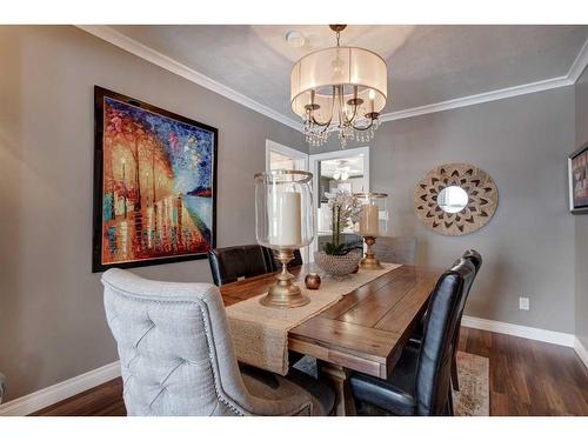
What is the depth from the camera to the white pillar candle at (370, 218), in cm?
204.9
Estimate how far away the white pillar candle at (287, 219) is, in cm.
115.1
